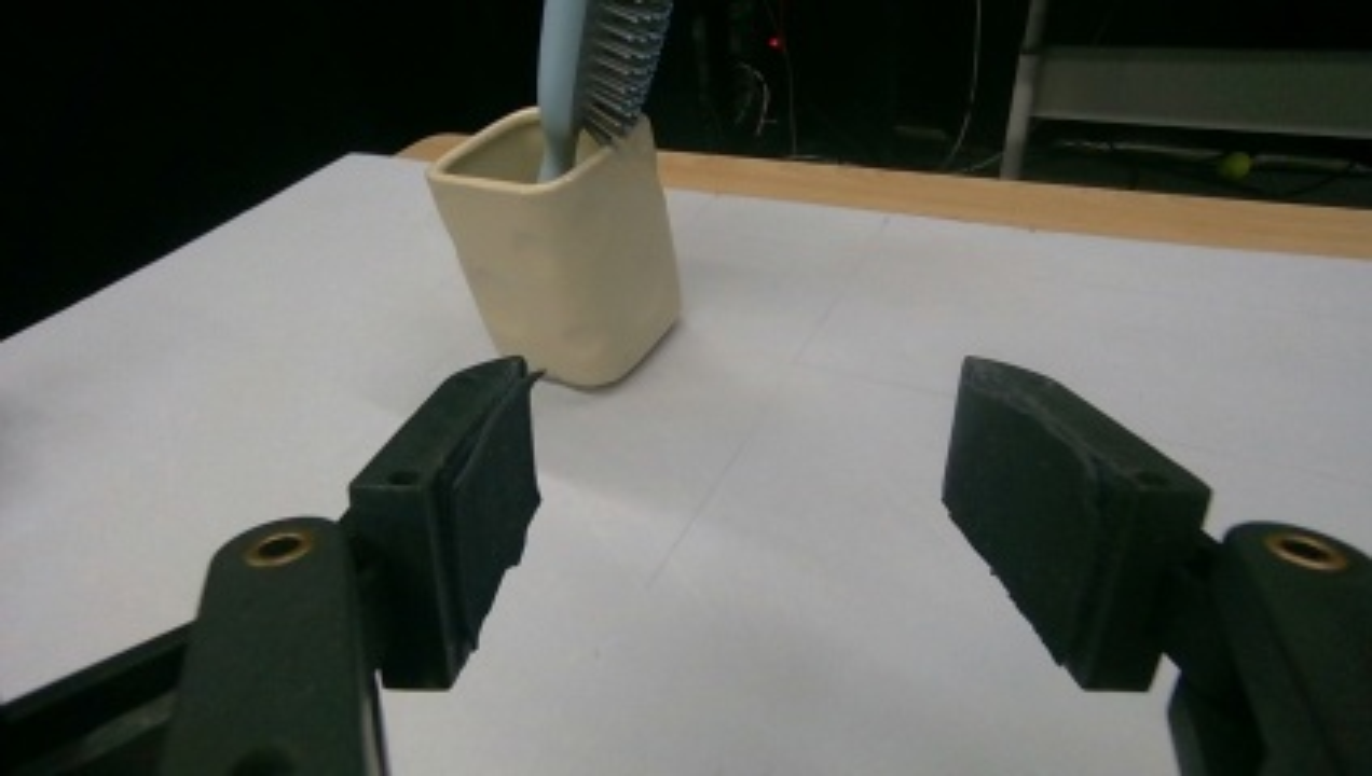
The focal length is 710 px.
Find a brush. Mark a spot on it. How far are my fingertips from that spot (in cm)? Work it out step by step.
Where the fingertips would meet: pixel (740, 428), depth: about 11.2 cm
Brush: pixel (603, 33), depth: about 25.6 cm
Ahead = object depth - fingertip depth = 25.6 - 11.2 = 14.4 cm
Right of the fingertips: about -3.9 cm
Down from the fingertips: about -13.6 cm
Total distance = sqrt(ahead^2 + right^2 + down^2) = sqrt(14.4^2 + (-3.9)^2 + (-13.6)^2) = 20.2 cm
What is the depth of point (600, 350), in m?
0.318
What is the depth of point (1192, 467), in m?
0.255
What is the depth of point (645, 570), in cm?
25.7
